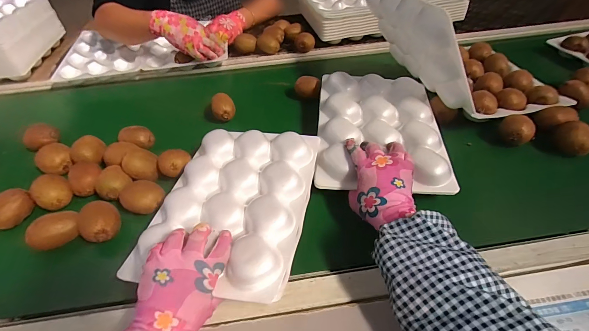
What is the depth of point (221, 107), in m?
0.637
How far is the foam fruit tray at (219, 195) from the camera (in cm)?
45.2
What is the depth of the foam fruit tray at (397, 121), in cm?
55.0
